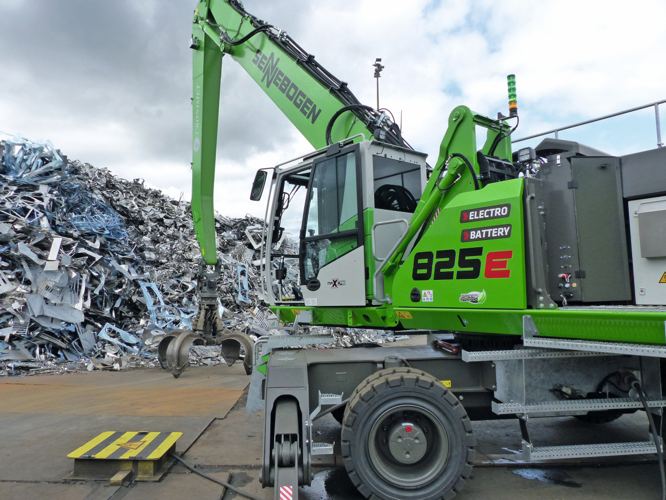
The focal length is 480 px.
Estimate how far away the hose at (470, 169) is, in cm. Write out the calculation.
Edges: (453, 153), (479, 188)
Actual size ≈ 43.2 cm
Size in the image = √((479 − 453)² + (188 − 153)²) = 44 px
Depth = focal length × actual size / size in the image = 480 × 43.2 / 44 = 471.3 cm
